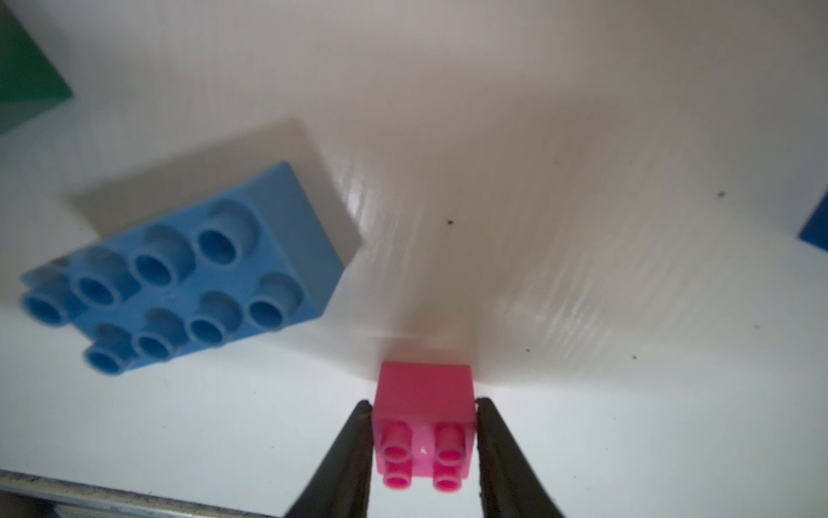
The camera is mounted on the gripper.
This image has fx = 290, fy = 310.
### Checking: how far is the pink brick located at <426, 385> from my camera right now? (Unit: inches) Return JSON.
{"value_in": 4}

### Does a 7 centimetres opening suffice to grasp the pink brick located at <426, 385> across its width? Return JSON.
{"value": true}

